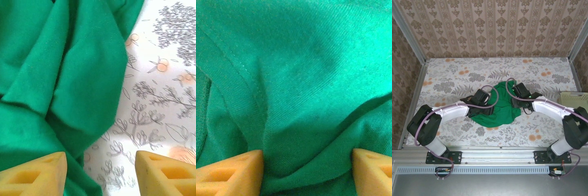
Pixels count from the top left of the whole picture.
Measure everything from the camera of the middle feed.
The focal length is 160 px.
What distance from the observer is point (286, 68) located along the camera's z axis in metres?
0.085

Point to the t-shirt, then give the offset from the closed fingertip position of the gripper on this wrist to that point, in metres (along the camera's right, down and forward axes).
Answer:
[307,81], offset (-0.001, -0.043, -0.012)

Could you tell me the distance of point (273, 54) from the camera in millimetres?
87

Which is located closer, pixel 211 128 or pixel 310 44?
pixel 310 44

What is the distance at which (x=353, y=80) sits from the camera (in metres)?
0.084

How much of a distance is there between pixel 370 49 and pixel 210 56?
0.090m

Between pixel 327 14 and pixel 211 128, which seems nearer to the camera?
pixel 327 14

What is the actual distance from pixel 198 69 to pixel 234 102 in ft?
0.129

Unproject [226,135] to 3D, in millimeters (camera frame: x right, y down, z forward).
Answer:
(-41, 23, 99)

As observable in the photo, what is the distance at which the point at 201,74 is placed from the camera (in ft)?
0.352

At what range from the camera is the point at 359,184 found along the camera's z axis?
0.079 metres

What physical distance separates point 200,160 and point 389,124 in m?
0.120

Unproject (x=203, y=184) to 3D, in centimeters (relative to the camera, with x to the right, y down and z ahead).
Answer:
(-3.4, 3.2, 6.1)

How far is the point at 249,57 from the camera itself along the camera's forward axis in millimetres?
91

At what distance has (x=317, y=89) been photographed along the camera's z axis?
0.081 m

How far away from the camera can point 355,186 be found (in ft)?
0.278

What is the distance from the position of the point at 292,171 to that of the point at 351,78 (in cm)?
6.1
